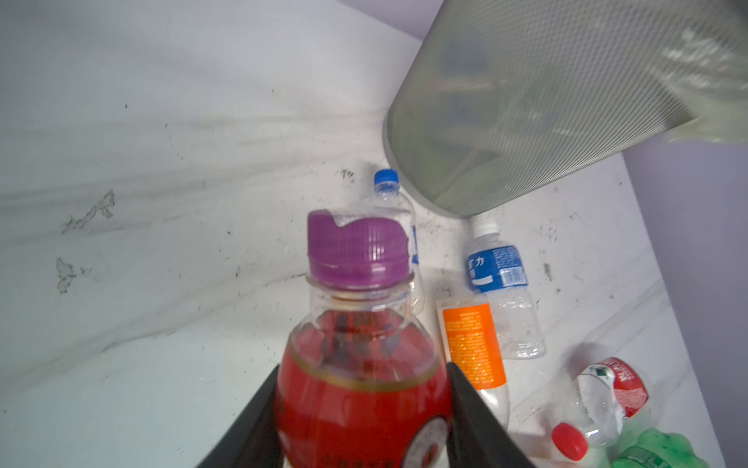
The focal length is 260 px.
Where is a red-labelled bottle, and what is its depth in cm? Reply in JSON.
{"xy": [362, 394], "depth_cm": 6.7}
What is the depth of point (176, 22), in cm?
32.6
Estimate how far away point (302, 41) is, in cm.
39.0
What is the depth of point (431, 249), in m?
0.359
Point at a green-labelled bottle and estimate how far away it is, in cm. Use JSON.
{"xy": [658, 451], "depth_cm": 33.9}
